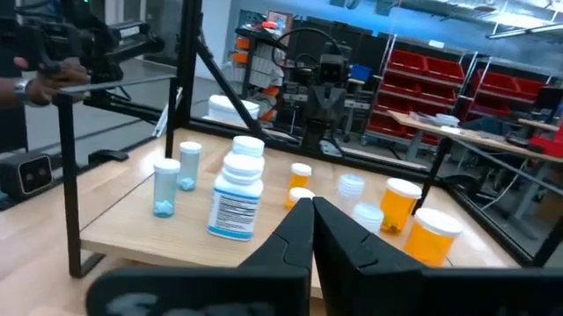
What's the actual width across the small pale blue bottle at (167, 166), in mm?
22
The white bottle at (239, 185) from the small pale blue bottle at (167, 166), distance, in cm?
8.2
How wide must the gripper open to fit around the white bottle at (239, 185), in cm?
4.6
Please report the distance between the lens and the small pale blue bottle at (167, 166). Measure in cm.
29.5
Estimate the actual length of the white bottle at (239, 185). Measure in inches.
3.5
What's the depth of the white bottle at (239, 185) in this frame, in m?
0.279
